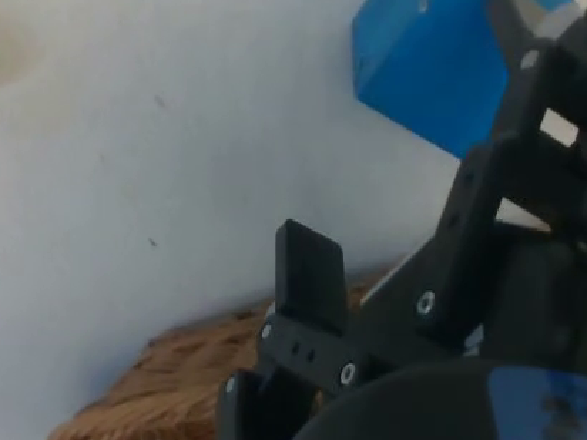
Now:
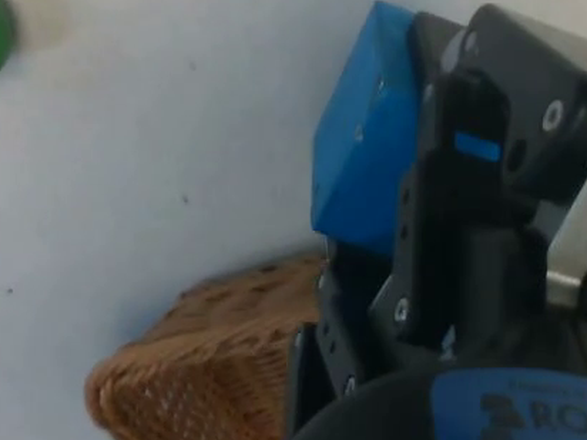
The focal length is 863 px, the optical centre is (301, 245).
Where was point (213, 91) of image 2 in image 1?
[184, 131]
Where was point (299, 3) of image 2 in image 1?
[279, 39]
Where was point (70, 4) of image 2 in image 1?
[26, 38]
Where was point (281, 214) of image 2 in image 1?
[257, 259]
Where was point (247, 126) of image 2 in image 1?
[221, 167]
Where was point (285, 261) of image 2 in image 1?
[261, 308]
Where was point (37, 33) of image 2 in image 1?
out of view
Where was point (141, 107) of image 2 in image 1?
[105, 148]
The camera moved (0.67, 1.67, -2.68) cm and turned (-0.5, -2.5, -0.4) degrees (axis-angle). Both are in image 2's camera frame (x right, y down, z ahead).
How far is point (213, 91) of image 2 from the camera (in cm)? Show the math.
In image 1: (184, 131)
Lens distortion: small
Corrected for the turn = (184, 131) rotated by (0.5, 2.5, 0.4) degrees = (223, 123)
Shift in y = 123 - 91 = 32 px
Pixels from centre = 123 - 245 = -122 px
Depth = (focal length * move down - pixels from centre * move ahead) / shift = (863 * 1.67 - (-122) * (-2.68)) / 32 = (1441.21 - 326.96) / 32 = 1114.25 / 32 = 34.8 cm
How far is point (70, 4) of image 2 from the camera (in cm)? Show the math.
In image 1: (26, 38)
Lens distortion: small
Corrected for the turn = (26, 38) rotated by (0.5, 2.5, 0.4) degrees = (68, 31)
Shift in y = 31 - 4 = 27 px
Pixels from centre = 31 - 245 = -214 px
Depth = (focal length * move down - pixels from centre * move ahead) / shift = (863 * 1.67 - (-214) * (-2.68)) / 27 = (1441.21 - 573.52) / 27 = 867.69 / 27 = 32.1 cm
